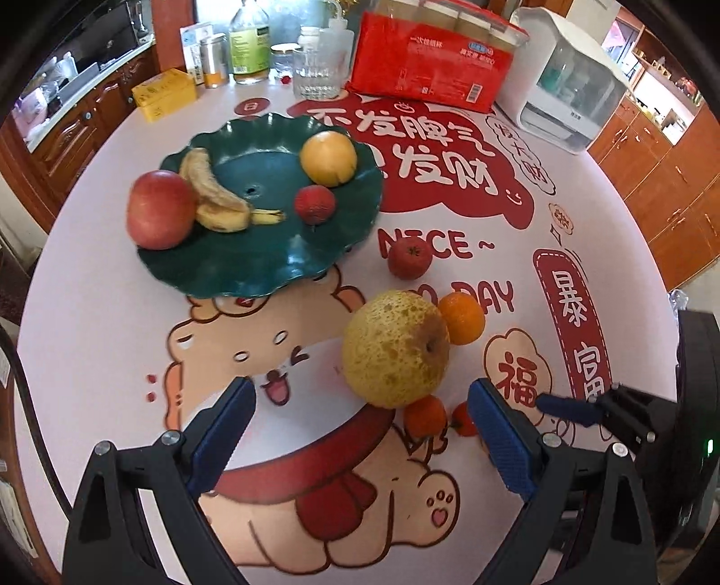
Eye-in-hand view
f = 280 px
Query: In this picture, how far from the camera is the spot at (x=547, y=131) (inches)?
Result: approximately 16.1 in
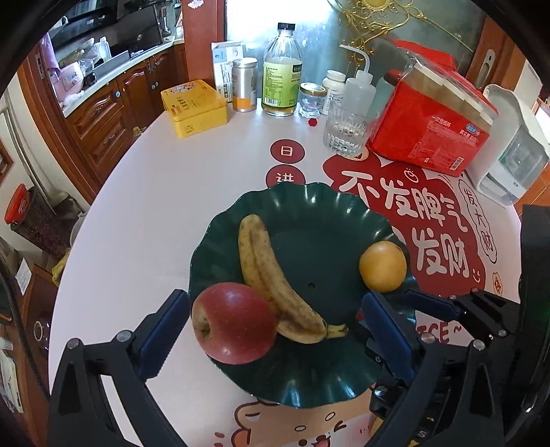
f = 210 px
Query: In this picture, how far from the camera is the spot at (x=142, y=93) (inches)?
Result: approximately 40.1 in
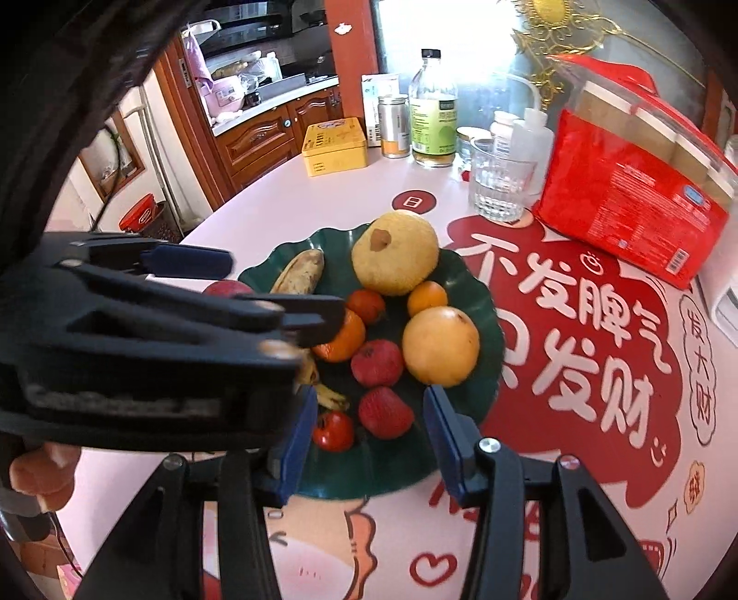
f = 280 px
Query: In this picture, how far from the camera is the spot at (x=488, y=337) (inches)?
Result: approximately 7.6 in
